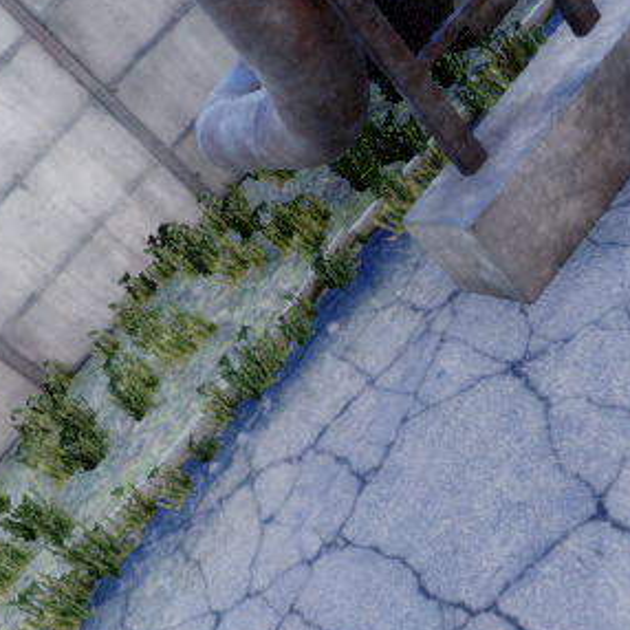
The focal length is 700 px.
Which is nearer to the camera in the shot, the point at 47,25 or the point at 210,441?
the point at 210,441

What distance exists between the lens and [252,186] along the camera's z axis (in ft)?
27.4

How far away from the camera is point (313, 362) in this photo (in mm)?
4688

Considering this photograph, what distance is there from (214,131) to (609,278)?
132 inches

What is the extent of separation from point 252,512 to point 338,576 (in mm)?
913

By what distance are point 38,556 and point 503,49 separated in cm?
527

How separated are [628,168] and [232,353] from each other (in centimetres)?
317

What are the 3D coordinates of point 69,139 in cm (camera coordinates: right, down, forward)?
(-275, -194, 775)

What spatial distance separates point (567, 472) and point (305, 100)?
2.34m

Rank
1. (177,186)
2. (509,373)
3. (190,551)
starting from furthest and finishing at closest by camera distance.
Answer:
(177,186) > (190,551) > (509,373)

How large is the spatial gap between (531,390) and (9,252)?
20.7ft

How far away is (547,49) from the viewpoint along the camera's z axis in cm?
398

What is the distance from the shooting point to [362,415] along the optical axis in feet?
13.0

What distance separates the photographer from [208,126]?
5.72 meters

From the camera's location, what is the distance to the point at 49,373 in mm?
8006

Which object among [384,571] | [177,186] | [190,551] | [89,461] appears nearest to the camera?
[384,571]

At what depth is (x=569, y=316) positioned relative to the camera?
338cm

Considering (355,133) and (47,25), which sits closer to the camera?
(355,133)

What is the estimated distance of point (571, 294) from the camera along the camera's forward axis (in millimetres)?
3471

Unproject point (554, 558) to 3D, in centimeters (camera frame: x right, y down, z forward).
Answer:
(87, 89, 261)

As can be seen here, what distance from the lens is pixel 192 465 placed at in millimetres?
4869

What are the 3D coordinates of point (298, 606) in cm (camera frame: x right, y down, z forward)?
(-9, 138, 330)

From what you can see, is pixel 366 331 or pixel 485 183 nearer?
pixel 485 183
